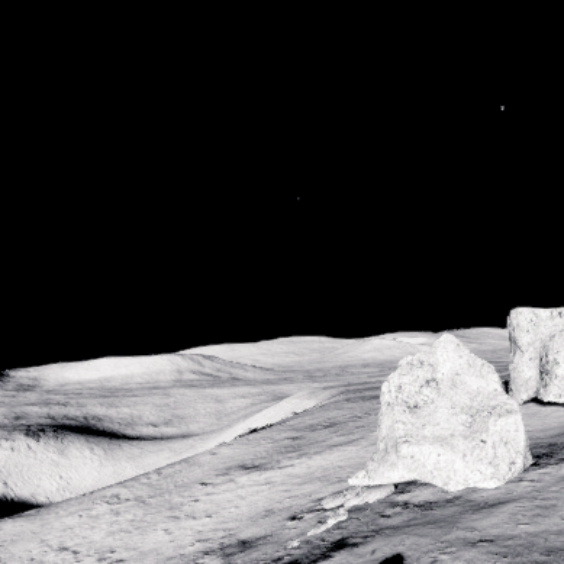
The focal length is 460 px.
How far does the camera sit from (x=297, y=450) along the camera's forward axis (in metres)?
37.4

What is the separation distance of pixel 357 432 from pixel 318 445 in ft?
10.8

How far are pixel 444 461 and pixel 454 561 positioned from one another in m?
5.51

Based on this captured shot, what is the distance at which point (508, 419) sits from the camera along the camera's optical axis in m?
17.3

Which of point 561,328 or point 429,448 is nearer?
point 429,448

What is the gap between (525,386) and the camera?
27.6 m

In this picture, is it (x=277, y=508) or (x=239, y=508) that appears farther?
(x=239, y=508)

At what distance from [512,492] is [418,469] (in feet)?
11.5

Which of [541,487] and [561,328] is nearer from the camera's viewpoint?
[541,487]

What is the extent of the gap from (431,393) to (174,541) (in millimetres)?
16726

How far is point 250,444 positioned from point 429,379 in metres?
28.2

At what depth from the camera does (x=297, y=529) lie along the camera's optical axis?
19882 millimetres

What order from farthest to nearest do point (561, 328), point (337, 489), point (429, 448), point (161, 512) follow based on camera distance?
point (161, 512) > point (561, 328) > point (337, 489) > point (429, 448)

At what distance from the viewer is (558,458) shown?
16.7 m

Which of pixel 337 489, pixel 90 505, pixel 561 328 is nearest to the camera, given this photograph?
pixel 337 489

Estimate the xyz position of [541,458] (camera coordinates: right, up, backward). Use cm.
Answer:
(1030, -708, -1727)

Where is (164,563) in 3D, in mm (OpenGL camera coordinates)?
(-5490, -13750, -23252)

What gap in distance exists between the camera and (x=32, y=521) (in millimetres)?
39719

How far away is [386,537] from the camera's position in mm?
14770

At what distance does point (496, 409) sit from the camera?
18.3 meters

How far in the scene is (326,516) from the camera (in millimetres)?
20008

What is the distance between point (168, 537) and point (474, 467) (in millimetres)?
19288

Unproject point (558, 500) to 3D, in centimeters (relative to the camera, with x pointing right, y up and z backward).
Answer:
(829, -660, -1298)
